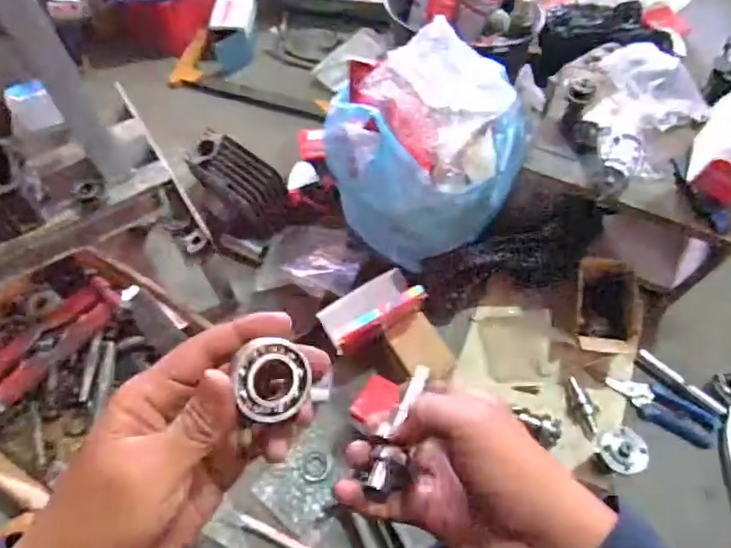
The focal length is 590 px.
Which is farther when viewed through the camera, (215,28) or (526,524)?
(215,28)

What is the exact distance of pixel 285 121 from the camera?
3.898 ft

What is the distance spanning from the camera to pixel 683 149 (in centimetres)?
71.9

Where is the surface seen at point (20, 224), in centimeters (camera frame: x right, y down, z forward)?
(-40.6, -6.0, 73.8)

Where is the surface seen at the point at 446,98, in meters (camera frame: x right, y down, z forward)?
(0.093, -0.197, 0.652)

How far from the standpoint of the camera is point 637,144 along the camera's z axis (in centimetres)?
68.7

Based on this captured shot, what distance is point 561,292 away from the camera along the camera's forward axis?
794mm

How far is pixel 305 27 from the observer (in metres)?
1.214

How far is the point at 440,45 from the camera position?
2.123 ft

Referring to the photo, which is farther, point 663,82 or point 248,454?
point 663,82

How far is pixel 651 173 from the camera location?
0.706 metres

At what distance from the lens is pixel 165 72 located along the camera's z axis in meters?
1.146

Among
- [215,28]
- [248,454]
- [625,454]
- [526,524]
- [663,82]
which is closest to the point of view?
[526,524]

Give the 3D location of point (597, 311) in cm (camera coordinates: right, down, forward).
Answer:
(30.9, 5.0, 76.1)

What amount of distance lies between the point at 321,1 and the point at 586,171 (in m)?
0.729

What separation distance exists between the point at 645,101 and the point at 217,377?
70.7 centimetres

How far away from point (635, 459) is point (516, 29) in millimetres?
622

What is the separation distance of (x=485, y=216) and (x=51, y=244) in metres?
0.535

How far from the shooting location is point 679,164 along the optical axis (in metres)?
0.706

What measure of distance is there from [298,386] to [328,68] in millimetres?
904

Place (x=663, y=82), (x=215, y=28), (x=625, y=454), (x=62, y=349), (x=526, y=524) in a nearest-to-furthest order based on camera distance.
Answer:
1. (x=526, y=524)
2. (x=625, y=454)
3. (x=663, y=82)
4. (x=62, y=349)
5. (x=215, y=28)

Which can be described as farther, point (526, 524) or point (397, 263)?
point (397, 263)

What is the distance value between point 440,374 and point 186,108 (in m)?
0.739
